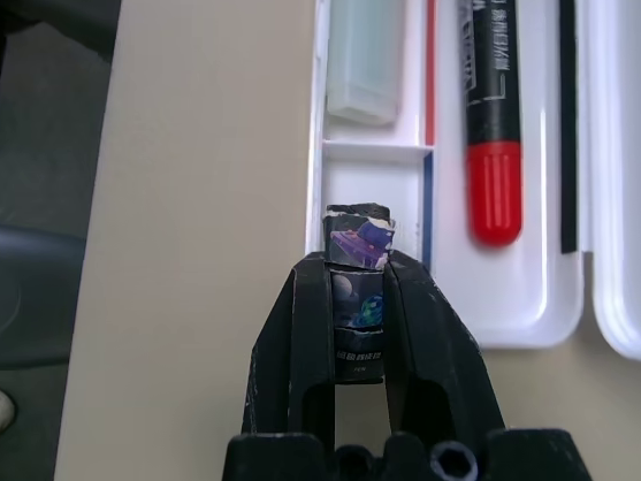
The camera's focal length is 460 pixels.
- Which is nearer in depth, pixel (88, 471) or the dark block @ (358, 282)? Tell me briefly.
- The dark block @ (358, 282), it seems.
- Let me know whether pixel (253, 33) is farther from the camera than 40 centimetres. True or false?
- False.
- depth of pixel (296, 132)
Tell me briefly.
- The camera is 15.5 centimetres from pixel (296, 132).
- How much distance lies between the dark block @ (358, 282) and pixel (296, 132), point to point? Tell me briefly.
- The distance is about 6.9 centimetres.
